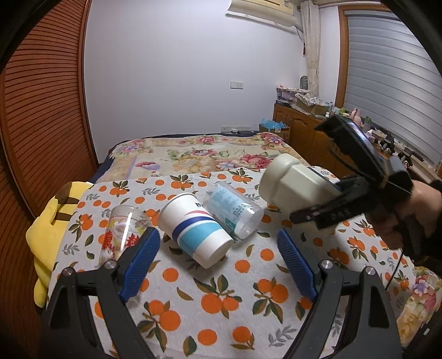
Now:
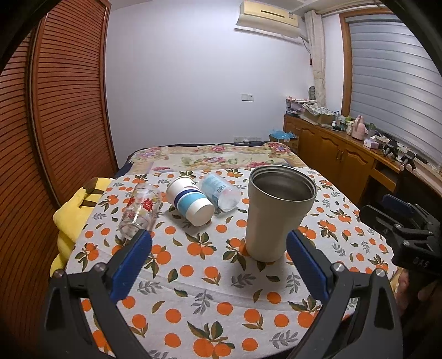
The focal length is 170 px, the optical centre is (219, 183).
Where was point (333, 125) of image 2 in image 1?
[327, 116]
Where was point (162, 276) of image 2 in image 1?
[175, 349]
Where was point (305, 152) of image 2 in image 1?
[297, 143]
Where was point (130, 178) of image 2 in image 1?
[107, 187]
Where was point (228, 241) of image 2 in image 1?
[255, 285]
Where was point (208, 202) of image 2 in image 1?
[225, 234]
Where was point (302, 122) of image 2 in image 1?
[294, 112]
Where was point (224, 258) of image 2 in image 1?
[255, 312]
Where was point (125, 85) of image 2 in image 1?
[106, 73]
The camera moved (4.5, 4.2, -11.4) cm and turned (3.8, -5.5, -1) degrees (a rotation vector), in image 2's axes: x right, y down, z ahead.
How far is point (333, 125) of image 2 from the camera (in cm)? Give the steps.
Same point in image 1: (327, 116)
Lens distortion: too large to triangulate
Depth by eye ≈ 154.6 cm
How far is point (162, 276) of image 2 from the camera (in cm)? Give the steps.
Same point in image 1: (175, 349)
Lens distortion: too large to triangulate
Depth by eye ≈ 21.5 cm
